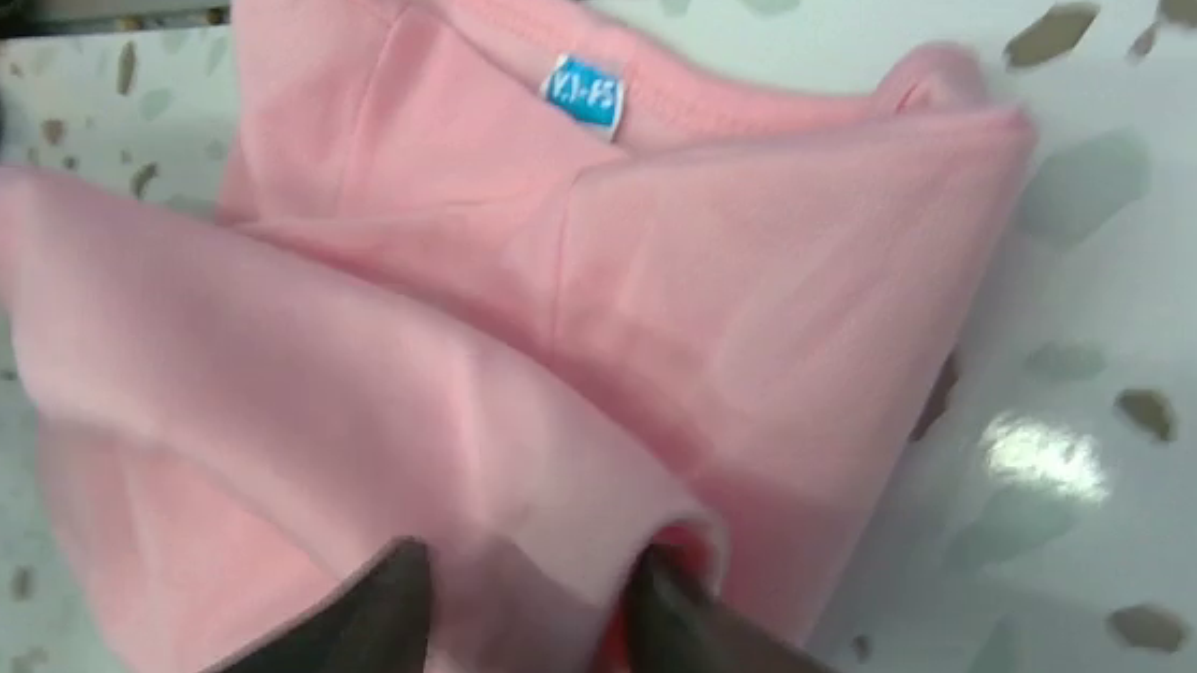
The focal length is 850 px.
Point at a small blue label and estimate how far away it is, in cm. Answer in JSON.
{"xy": [574, 87], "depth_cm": 19.8}
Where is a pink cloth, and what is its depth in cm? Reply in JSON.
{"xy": [641, 310], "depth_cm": 17.6}
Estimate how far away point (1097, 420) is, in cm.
14.2
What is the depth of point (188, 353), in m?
0.166
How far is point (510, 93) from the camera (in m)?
0.206
